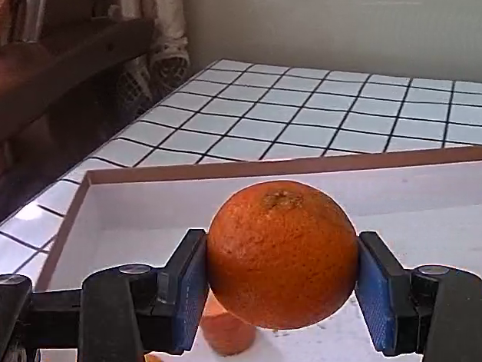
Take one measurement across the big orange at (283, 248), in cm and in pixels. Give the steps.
True size ≈ 3.7 cm
Edge pixels: (283, 181), (283, 328)
Size in pixels = 328 - 181 = 147 px
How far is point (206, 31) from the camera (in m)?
0.74
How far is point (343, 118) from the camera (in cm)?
53.9
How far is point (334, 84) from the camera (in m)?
0.62
